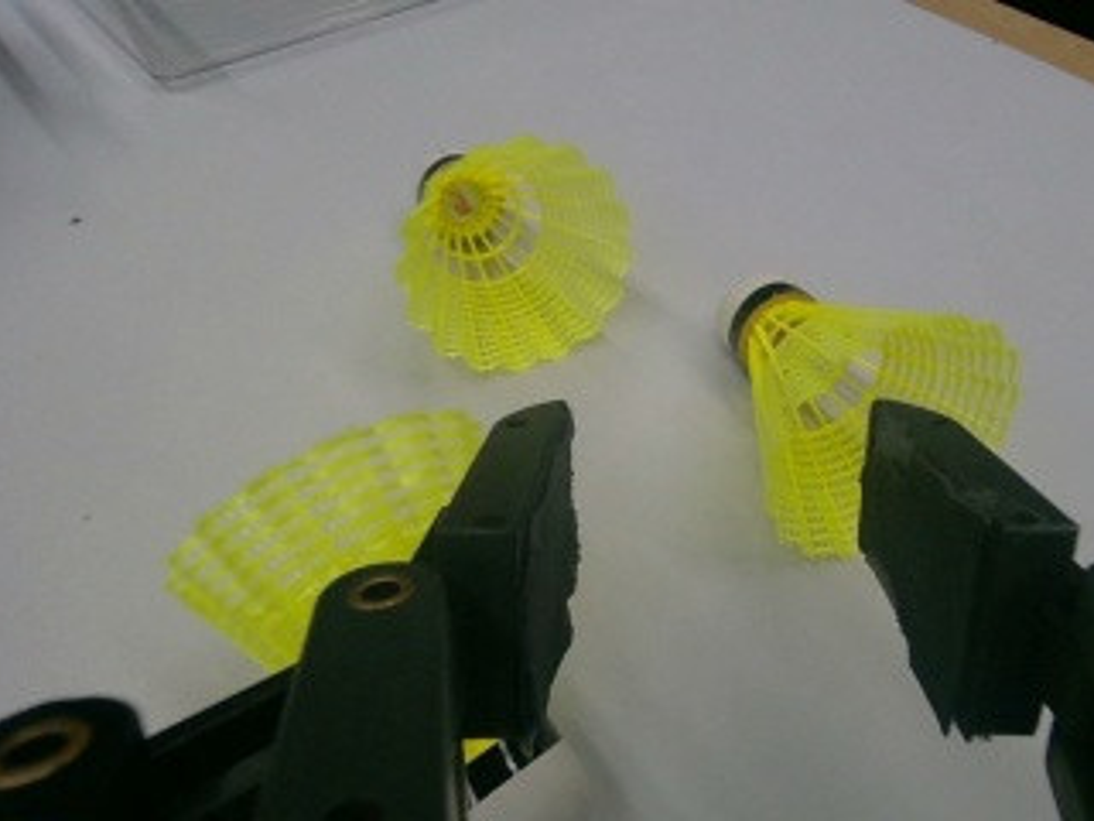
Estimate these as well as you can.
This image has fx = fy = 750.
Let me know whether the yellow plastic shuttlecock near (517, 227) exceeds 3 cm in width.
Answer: Yes
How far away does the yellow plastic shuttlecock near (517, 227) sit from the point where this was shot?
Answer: 229 mm
